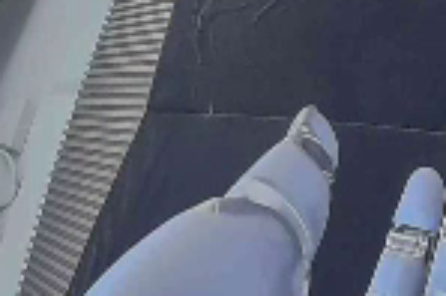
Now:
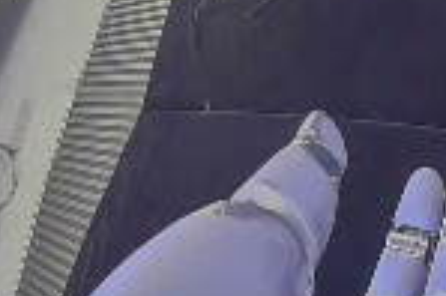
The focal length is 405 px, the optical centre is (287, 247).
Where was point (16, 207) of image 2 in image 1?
[19, 209]
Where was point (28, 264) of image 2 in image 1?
[30, 265]
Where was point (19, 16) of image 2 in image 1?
[23, 18]
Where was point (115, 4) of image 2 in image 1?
[118, 7]
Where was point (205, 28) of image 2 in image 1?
[208, 31]
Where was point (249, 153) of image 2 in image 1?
[252, 157]
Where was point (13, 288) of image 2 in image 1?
[15, 289]
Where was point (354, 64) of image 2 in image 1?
[357, 68]
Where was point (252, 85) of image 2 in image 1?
[255, 88]
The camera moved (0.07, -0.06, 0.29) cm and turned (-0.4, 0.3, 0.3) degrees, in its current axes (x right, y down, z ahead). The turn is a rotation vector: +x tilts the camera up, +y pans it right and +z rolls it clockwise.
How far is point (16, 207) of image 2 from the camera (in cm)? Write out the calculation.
Match in image 1: (19, 209)
Lens distortion: too large to triangulate
Depth by eye ≈ 154.1 cm
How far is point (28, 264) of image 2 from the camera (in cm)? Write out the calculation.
Match in image 1: (30, 265)
Lens distortion: too large to triangulate
Depth by eye ≈ 141.7 cm
